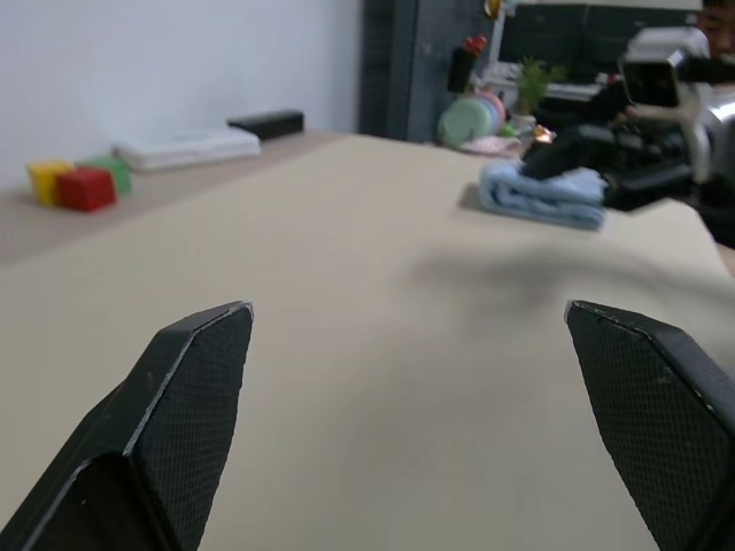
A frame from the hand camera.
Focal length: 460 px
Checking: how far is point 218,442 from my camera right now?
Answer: 3in
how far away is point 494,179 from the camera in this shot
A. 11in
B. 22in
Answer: B.
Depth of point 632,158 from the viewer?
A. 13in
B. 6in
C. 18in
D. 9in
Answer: A.
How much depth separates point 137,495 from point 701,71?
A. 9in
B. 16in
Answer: A.
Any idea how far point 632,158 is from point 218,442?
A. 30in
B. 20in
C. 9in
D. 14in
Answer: D.
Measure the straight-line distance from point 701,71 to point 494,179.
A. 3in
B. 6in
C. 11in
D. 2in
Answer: C.
